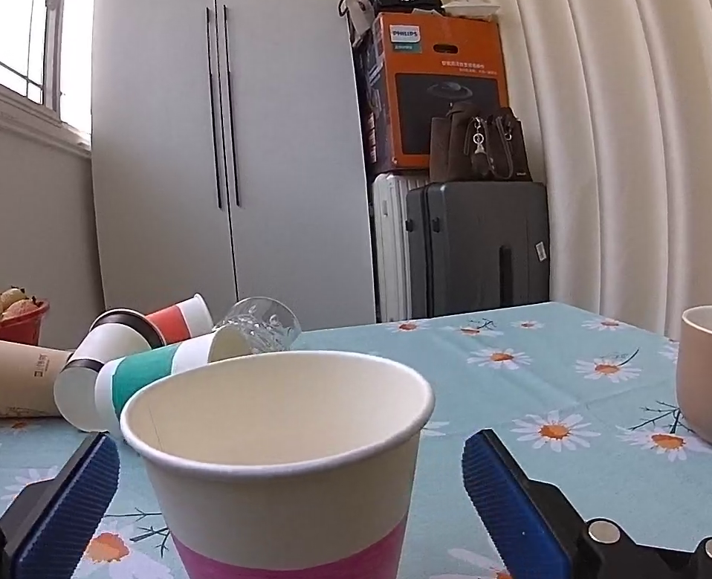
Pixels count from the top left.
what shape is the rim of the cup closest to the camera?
round, a circle seen at an angle
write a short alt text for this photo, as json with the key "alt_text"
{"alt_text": "a paper cup between two gripper fingers on a table with a daisy-print cloth, with more cups lying on their sides behind it and a wardrobe and luggage in the background"}
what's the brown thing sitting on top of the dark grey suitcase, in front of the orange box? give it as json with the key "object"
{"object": "handbag"}
what is distance between the pink-banded paper cup at column 285, row 522 and the surface at column 477, row 490
A rough figure will do. Reply in plain English.
~5 centimeters
